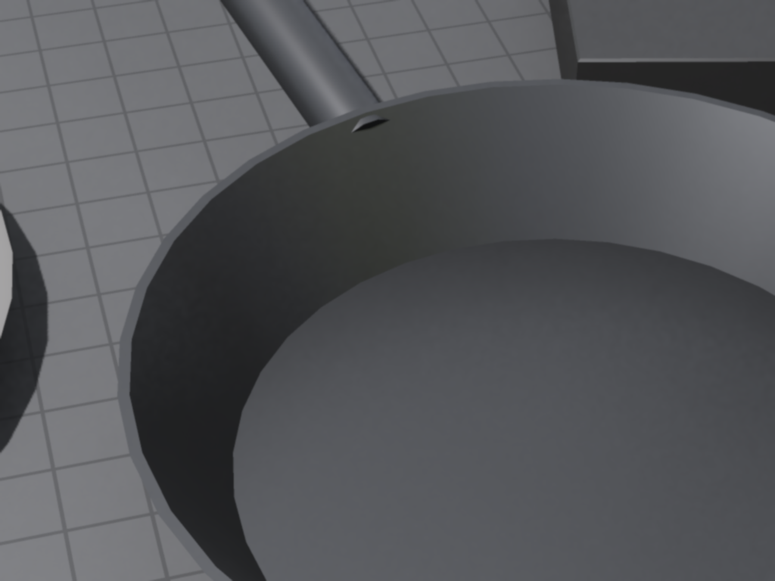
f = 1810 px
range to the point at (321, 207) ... 0.535 m
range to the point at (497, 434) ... 0.496 m
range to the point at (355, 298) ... 0.539 m
